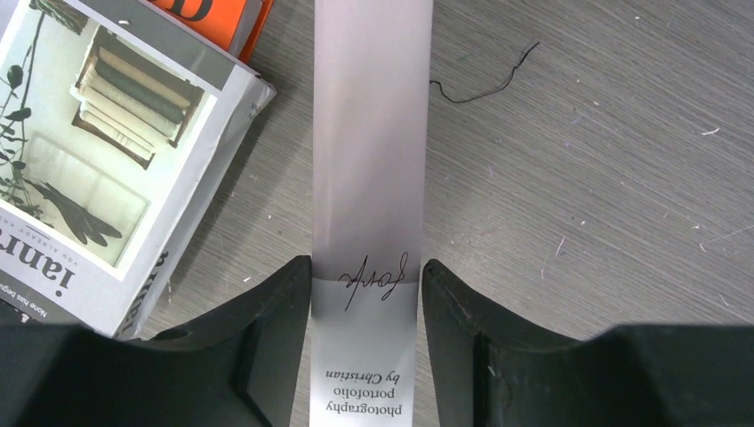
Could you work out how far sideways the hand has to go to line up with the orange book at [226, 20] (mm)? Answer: Left 93 mm
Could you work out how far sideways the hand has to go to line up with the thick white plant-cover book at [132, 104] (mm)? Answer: Left 146 mm
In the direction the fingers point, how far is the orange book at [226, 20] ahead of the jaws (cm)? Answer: 18.2 cm
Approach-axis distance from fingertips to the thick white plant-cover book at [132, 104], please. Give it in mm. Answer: 124 mm
